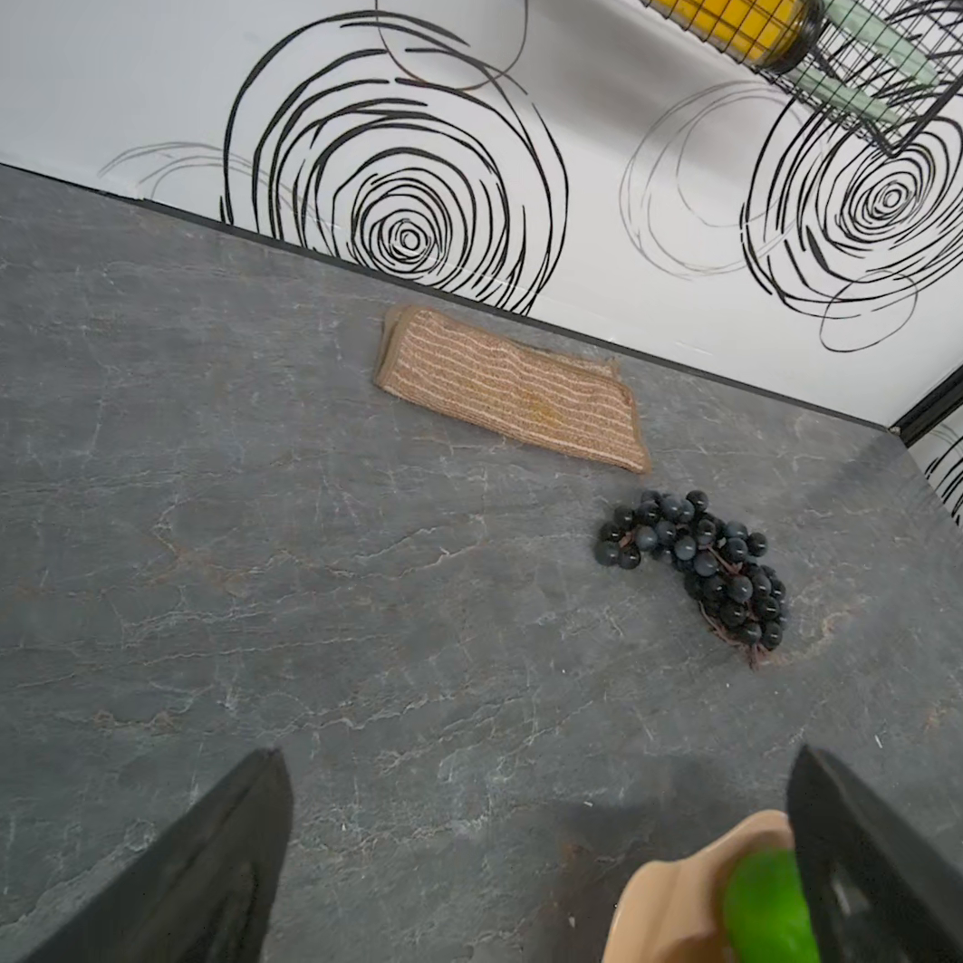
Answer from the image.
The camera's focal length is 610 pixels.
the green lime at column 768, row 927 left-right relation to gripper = right
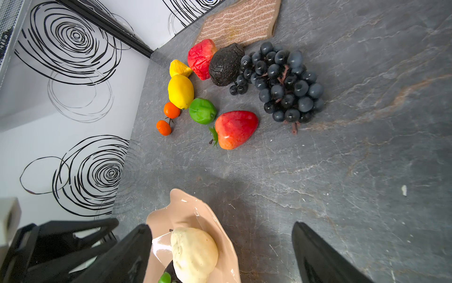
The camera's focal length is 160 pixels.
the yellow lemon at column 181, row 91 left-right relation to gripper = left
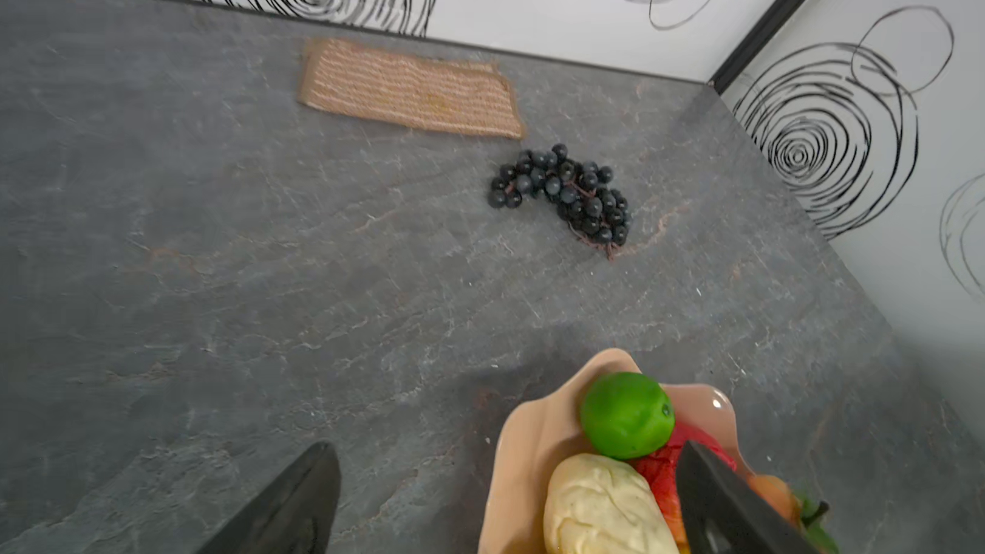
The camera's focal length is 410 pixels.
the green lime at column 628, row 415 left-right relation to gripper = right
